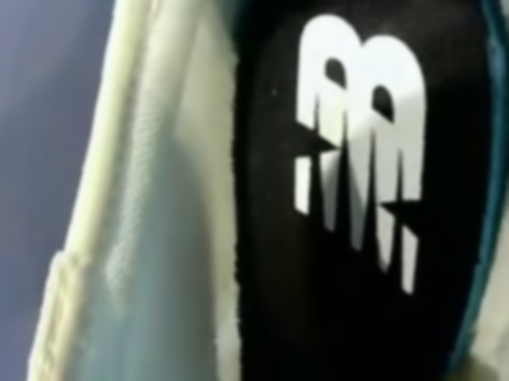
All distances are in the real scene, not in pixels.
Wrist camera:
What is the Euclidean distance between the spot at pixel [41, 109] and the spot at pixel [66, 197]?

57 millimeters

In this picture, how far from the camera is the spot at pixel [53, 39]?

207 millimeters

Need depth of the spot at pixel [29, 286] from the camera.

202 millimeters

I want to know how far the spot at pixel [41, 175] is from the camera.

198 millimeters

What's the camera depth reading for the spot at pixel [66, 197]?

186 millimeters

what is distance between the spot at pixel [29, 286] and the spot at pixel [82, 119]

95 millimeters

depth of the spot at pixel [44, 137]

200 millimeters

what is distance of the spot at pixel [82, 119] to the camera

184 millimeters

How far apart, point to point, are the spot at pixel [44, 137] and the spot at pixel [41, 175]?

20 millimeters

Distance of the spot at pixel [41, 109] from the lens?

203 millimeters

